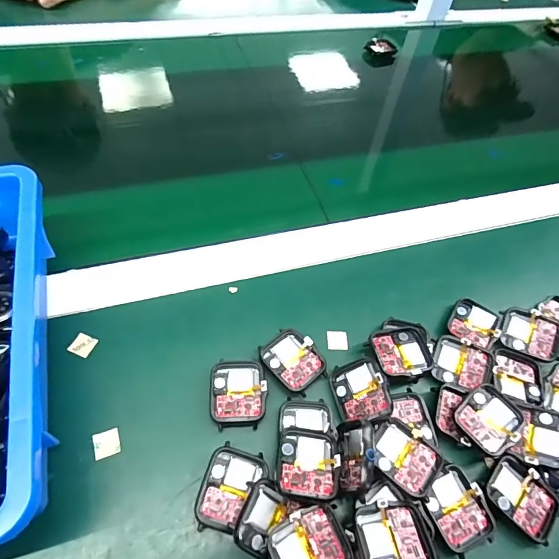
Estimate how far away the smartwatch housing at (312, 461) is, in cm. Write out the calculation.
Edge pixels: (307, 431), (307, 499)
Actual size ≈ 4.2 cm
Apparent size = 499 - 431 = 68 px
Focal length ≈ 390 px
Distance = focal length × actual size / apparent size = 390 × 4.2 / 68 = 24.1 cm
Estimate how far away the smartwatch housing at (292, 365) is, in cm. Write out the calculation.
Edge pixels: (261, 346), (303, 394)
Actual size ≈ 4.7 cm
Apparent size = √((303 - 261)² + (394 - 346)²) = 64 px
Distance = focal length × actual size / apparent size = 390 × 4.7 / 64 = 28.6 cm
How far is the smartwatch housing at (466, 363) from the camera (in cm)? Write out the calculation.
Edge pixels: (433, 354), (491, 378)
Actual size ≈ 4.6 cm
Apparent size = √((491 - 433)² + (378 - 354)²) = 63 px
Distance = focal length × actual size / apparent size = 390 × 4.6 / 63 = 28.5 cm
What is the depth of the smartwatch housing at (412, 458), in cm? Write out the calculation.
Edge pixels: (374, 434), (432, 481)
Actual size ≈ 4.8 cm
Apparent size = √((432 - 374)² + (481 - 434)²) = 75 px
Distance = focal length × actual size / apparent size = 390 × 4.8 / 75 = 25.0 cm
